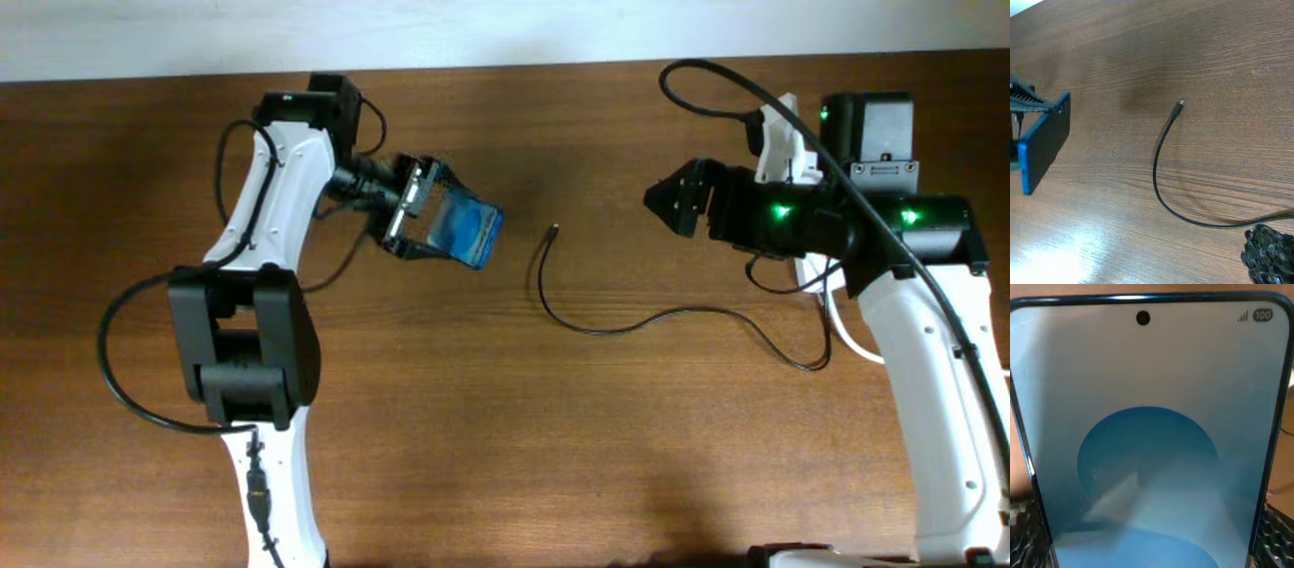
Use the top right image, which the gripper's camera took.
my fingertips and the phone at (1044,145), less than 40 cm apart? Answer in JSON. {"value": true}
